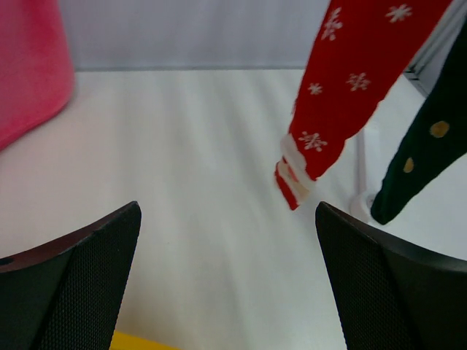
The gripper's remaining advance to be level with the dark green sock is 4.5 inches.
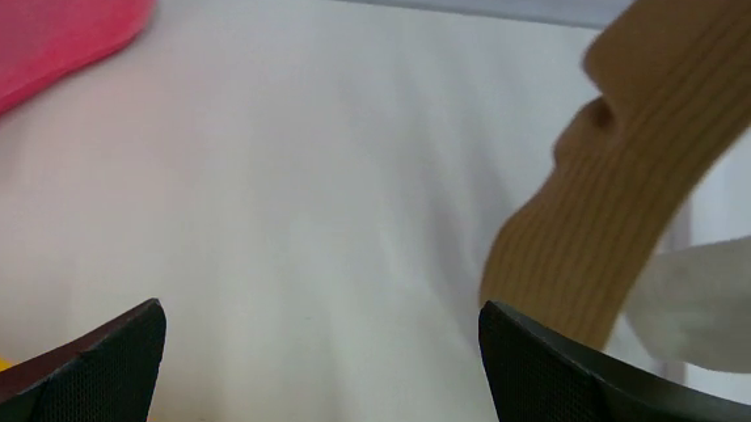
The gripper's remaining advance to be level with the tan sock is 4.0 inches.
